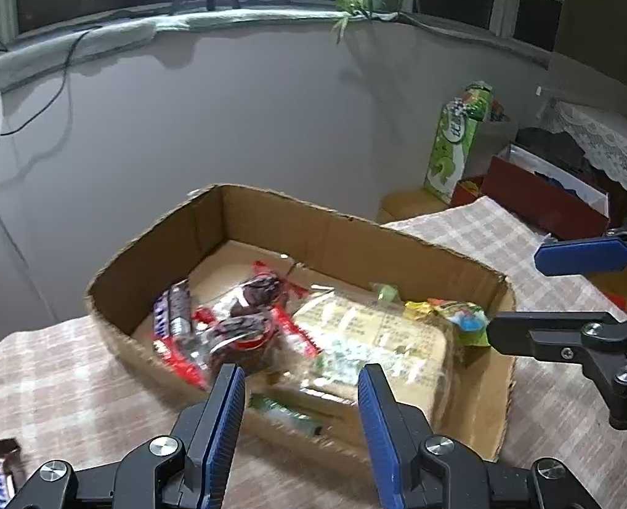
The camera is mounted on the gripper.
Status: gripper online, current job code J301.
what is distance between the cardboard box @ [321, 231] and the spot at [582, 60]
48 inches
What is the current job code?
The current job code is J301.
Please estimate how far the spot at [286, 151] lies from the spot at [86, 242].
17 inches
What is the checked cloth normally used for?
Covering a table
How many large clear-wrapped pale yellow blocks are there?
There is one large clear-wrapped pale yellow block.
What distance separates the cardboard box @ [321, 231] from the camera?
12 inches
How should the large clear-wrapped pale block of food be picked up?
Grip it gently by its sides so that it doesn't get crushed or crumble.
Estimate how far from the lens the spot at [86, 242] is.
24 inches
